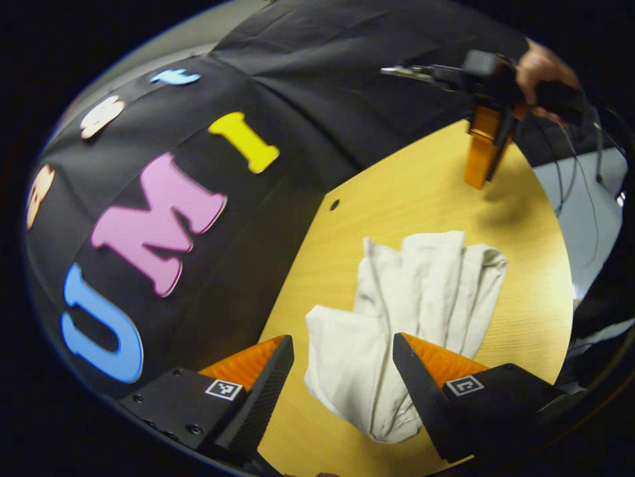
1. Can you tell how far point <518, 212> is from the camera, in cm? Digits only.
19.1
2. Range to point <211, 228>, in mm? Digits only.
553
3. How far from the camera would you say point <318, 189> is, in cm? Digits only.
92.4
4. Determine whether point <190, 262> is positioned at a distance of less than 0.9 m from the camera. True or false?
true
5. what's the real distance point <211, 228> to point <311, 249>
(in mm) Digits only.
335
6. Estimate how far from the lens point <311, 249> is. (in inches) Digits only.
28.1
